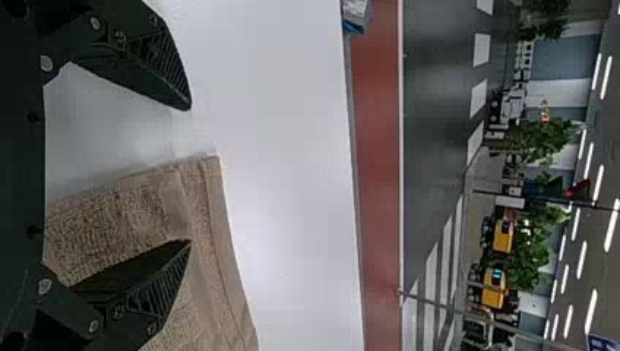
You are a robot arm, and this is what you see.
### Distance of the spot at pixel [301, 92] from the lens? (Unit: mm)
Its depth is about 283 millimetres.

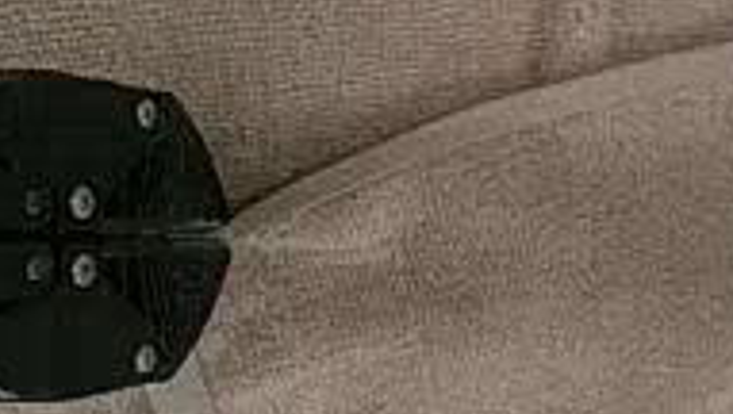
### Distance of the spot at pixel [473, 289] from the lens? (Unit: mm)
Its depth is about 230 millimetres.

